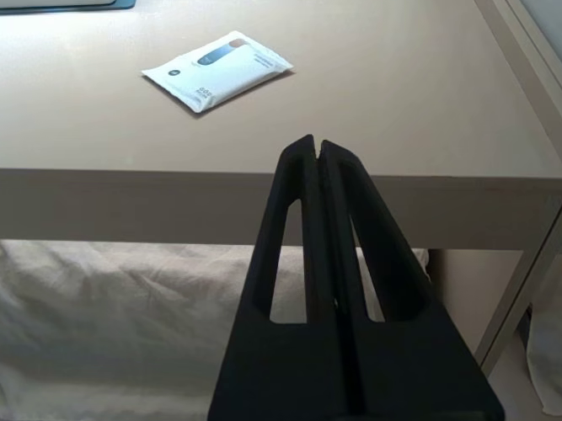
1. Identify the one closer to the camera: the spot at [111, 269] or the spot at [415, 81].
spot at [415, 81]
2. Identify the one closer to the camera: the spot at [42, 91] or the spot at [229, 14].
spot at [42, 91]
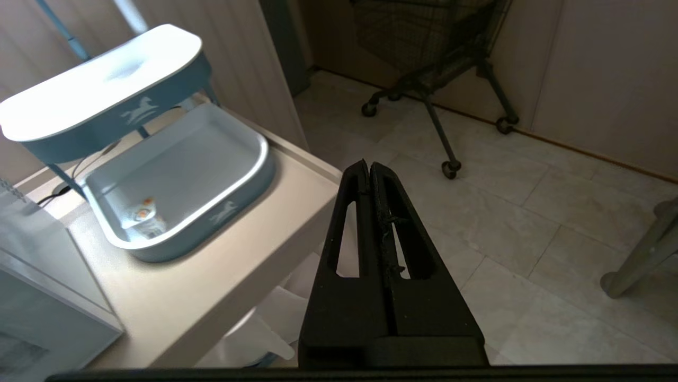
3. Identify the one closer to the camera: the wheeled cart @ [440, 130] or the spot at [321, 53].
wheeled cart @ [440, 130]
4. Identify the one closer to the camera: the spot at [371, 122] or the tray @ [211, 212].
tray @ [211, 212]
